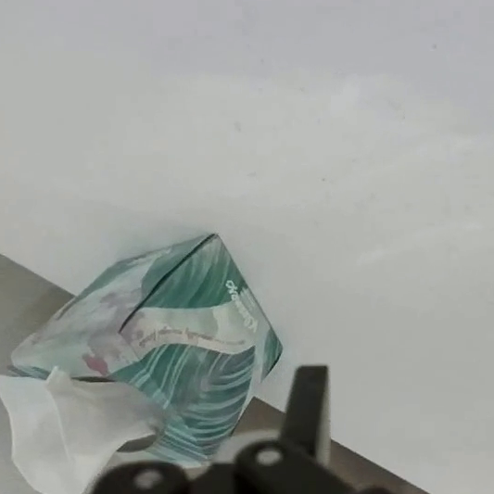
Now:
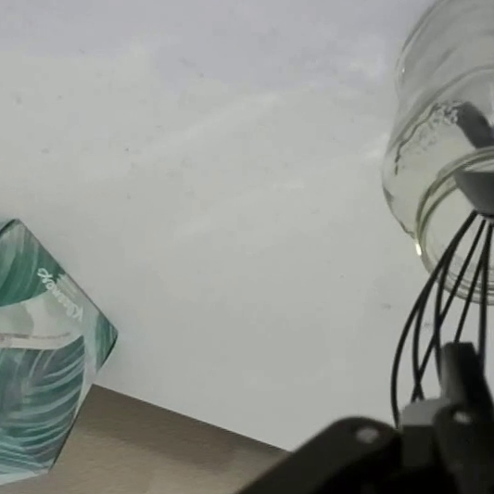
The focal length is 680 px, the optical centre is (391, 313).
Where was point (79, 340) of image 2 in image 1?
[251, 350]
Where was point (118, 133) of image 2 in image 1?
[319, 164]
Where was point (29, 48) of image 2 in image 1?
[257, 84]
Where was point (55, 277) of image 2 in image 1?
[239, 290]
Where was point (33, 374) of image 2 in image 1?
[211, 374]
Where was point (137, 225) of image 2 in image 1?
[320, 250]
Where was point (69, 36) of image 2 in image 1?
[294, 75]
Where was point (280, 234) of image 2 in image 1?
[450, 272]
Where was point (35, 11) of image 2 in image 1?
[270, 52]
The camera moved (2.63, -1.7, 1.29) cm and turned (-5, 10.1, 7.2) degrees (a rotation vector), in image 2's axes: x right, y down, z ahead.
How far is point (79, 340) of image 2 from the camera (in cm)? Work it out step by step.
Match in image 1: (251, 350)
Lens distortion: small
Corrected for the turn = (251, 350) rotated by (5, -10.1, -7.2) degrees = (123, 317)
Shift in x = 123 - 79 = 44 px
Pixels from centre = 123 - 391 = -268 px
Depth = (focal length * move right - pixels from centre * move ahead) / shift = (680 * 2.63 - (-268) * 1.29) / 44 = (1788.4 - (-345.72)) / 44 = 2134.12 / 44 = 48.5 cm
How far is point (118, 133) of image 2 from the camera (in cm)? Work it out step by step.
Match in image 1: (319, 164)
Lens distortion: small
Corrected for the turn = (319, 164) rotated by (5, -10.1, -7.2) degrees = (168, 112)
Shift in x = 168 - 118 = 50 px
Pixels from centre = 168 - 391 = -223 px
Depth = (focal length * move right - pixels from centre * move ahead) / shift = (680 * 2.63 - (-223) * 1.29) / 50 = (1788.4 - (-287.67)) / 50 = 2076.07 / 50 = 41.5 cm
